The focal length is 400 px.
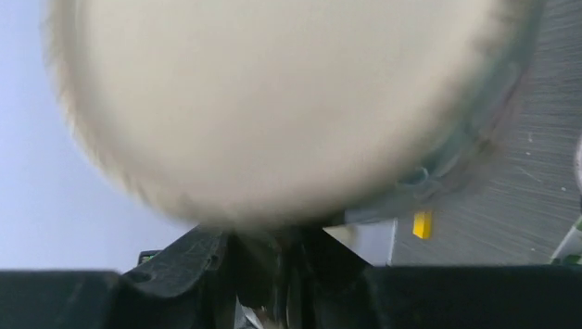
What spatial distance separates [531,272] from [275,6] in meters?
0.087

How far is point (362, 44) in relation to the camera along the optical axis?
0.338 feet

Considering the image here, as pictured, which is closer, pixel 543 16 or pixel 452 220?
pixel 543 16

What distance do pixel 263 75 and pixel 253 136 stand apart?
0.017 meters

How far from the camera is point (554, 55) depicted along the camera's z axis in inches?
16.53

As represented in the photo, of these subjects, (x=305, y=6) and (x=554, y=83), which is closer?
(x=305, y=6)

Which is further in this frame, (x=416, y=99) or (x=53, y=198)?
(x=53, y=198)

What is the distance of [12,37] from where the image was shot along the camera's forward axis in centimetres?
52.4

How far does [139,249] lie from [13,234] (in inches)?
7.19

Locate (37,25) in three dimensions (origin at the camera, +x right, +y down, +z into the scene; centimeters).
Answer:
(-35.4, -19.4, 53.2)

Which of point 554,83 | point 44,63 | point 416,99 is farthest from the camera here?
point 44,63

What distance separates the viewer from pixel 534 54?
0.445 metres

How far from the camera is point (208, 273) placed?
7.7 cm

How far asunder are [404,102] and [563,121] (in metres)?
0.388

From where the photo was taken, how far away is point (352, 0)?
101 mm

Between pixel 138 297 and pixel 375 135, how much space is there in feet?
0.259

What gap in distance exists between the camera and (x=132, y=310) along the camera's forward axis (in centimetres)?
3.6

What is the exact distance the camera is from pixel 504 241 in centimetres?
47.1

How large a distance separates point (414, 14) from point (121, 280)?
0.303 feet

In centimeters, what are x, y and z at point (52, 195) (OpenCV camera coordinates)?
(-36.0, 4.6, 58.4)

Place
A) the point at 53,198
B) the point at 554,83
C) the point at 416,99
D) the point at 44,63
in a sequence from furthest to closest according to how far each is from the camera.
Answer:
the point at 53,198 > the point at 44,63 > the point at 554,83 > the point at 416,99

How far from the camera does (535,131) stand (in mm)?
438

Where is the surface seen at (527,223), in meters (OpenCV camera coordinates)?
(0.253, 0.063, 0.441)
